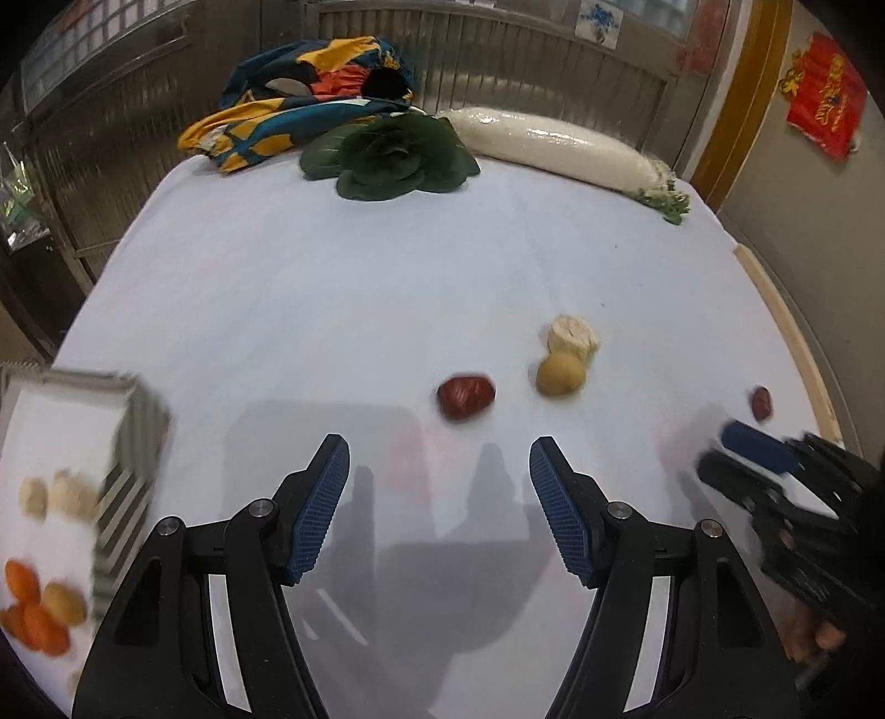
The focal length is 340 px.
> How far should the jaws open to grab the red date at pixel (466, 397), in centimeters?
2.8
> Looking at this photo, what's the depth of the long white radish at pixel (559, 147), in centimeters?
31.9
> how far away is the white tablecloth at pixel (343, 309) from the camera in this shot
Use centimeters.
19.5
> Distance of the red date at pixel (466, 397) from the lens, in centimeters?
15.3
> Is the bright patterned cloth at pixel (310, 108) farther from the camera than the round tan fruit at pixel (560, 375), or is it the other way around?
bright patterned cloth
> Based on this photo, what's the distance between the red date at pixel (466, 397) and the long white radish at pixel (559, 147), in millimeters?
336
